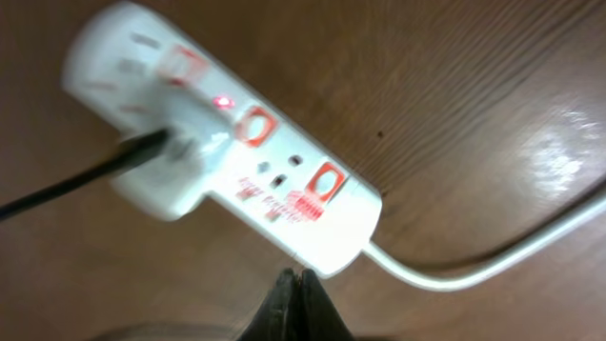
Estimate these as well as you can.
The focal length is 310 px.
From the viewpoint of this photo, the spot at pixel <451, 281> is 23.1 centimetres away.
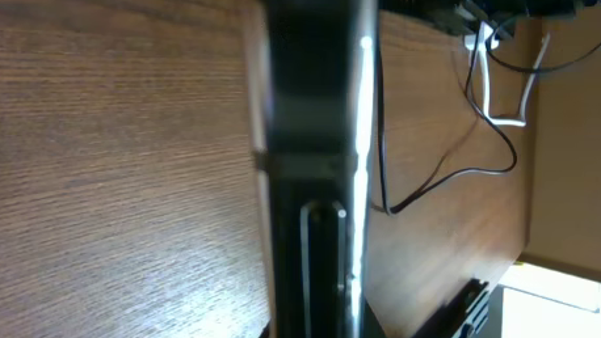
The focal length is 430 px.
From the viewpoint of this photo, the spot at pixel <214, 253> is 24.5 centimetres away.
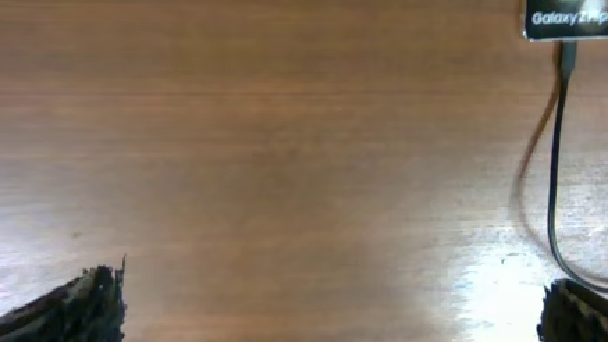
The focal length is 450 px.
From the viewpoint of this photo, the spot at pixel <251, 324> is 34.7 centimetres away.
